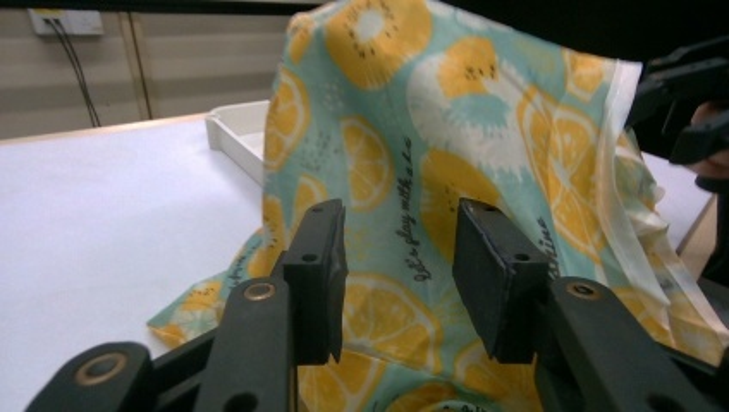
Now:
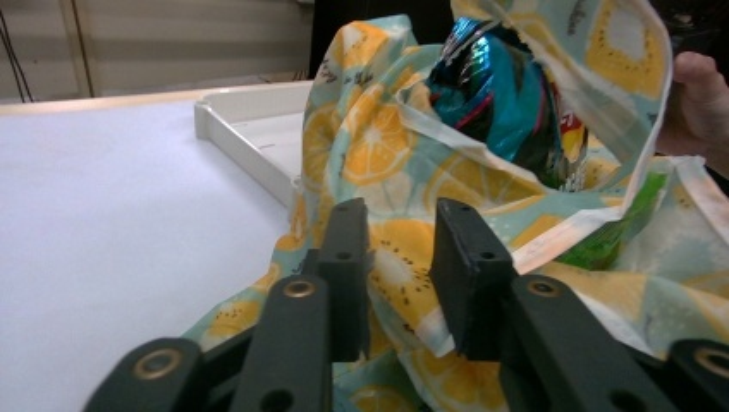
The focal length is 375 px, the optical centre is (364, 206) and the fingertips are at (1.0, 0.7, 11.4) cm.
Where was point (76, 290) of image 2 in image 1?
[79, 276]
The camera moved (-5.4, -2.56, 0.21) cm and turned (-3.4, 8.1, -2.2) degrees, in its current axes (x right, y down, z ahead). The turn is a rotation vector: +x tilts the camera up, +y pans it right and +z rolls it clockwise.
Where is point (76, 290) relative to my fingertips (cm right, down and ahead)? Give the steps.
Same point in image 1: (79, 276)
Lens distortion: small
Without the rotation = (79, 276) rotated by (3.4, -8.1, 2.2) degrees = (-15, 247)
Parallax in x = -15 - 76 = -91 px
Pixels from centre = -15 - 364 = -379 px
Depth = (focal length * move right - pixels from centre * move ahead) / parallax = (375 * (-5.4) - (-379) * 0.21) / (-91) = (-2025 - (-79.59)) / (-91) = -1945.41 / (-91) = 21.4 cm
Right of the camera ~ -16.7 cm
Down from the camera ~ 4.9 cm
From the fingertips = (right, down, depth) - fingertips = (-16.7, 4.9, 21.4) - (1.0, 0.7, 11.4) = (-17.7, 4.2, 10.0) cm
If I closed now, would that point be between the fingertips? no
